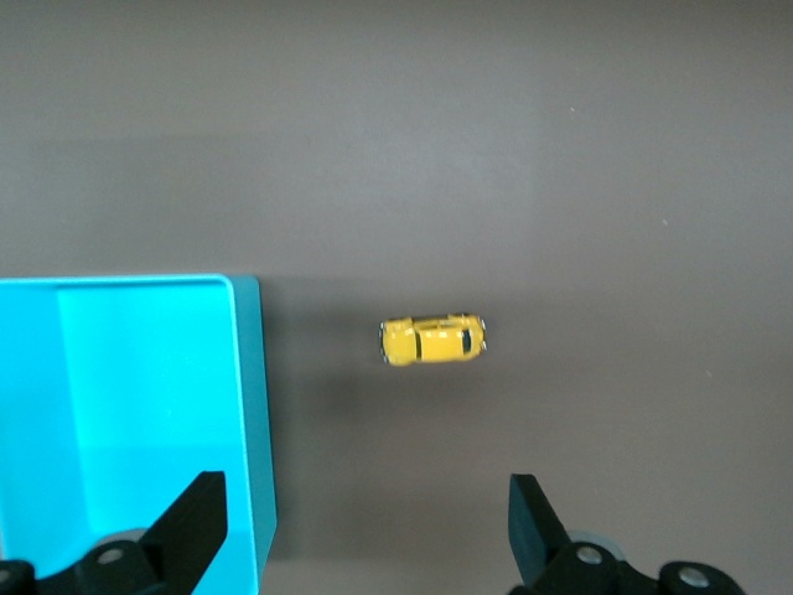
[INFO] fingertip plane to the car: 32.6 cm
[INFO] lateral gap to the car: right by 5.8 cm
